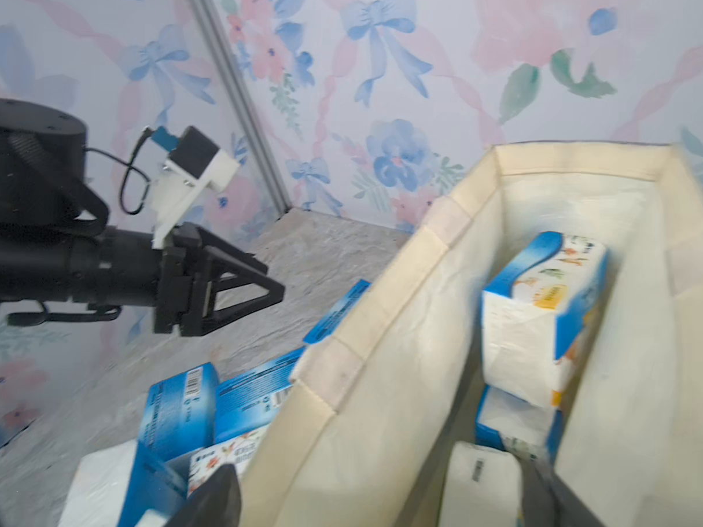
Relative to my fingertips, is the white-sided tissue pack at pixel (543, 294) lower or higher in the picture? higher
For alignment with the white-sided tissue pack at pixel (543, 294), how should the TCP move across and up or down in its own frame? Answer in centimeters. right: 11.7 centimeters / down: 6.7 centimeters
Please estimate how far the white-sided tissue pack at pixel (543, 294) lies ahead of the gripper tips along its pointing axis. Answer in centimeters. roughly 20.0 centimeters
